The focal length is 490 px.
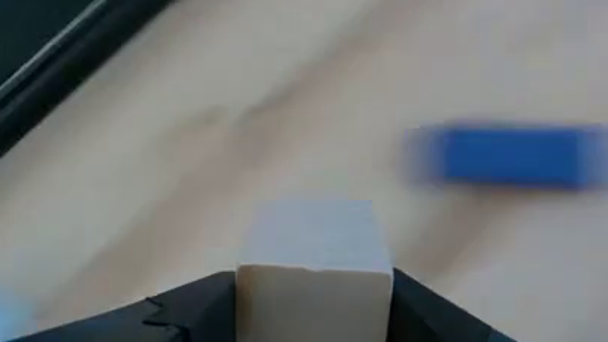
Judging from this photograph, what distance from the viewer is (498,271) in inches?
8.45

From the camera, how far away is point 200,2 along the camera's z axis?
0.977ft

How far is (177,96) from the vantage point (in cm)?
27.5

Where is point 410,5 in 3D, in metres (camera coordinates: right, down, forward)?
(0.056, -0.088, 0.274)

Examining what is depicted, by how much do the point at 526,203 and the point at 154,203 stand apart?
18.0 cm

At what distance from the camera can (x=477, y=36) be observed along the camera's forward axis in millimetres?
260

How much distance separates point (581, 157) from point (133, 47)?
244 mm

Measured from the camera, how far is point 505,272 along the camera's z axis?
8.42 inches

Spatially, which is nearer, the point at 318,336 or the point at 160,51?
the point at 318,336

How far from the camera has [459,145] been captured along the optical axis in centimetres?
22.4

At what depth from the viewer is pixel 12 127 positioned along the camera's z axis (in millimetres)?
278

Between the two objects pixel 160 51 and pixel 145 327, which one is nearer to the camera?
pixel 145 327

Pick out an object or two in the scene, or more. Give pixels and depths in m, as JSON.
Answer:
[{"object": "pale tan block", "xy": [314, 317], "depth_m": 0.091}]

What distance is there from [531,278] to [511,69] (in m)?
0.103

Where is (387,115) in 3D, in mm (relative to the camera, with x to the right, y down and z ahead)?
(41, -27, 251)

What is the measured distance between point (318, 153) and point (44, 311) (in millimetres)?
166

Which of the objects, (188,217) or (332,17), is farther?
(332,17)

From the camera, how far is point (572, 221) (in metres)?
0.218
